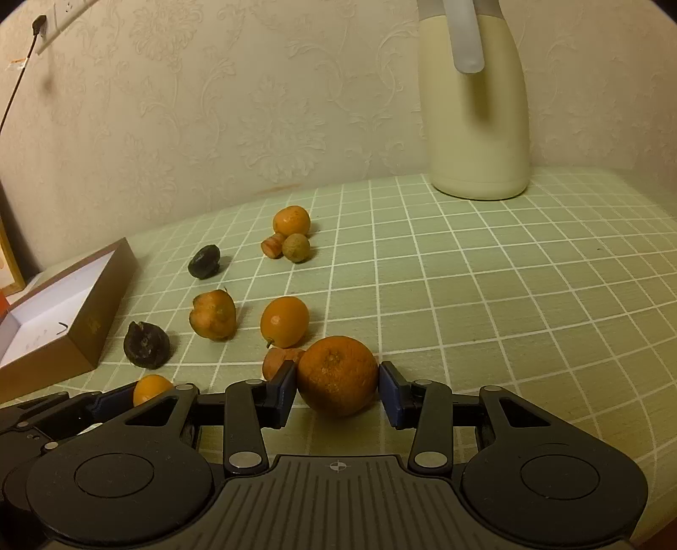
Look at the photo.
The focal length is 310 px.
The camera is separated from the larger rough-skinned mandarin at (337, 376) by 13 centimeters.
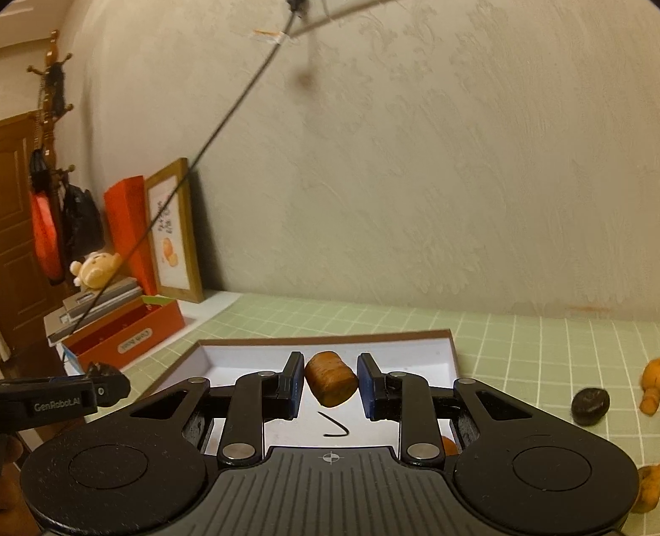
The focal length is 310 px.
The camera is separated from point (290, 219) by 58 centimeters.
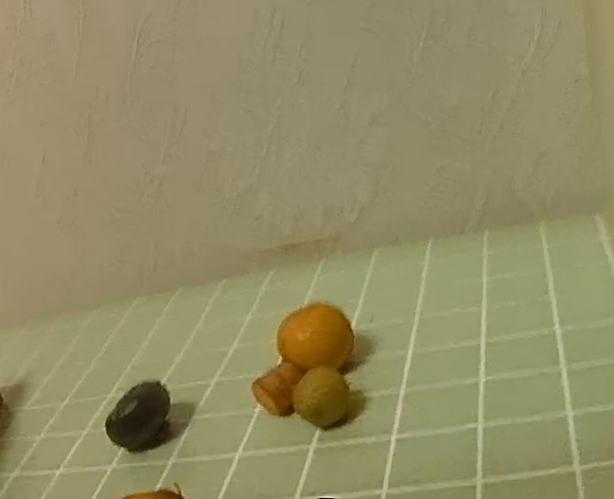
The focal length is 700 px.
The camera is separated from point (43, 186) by 56 centimeters.
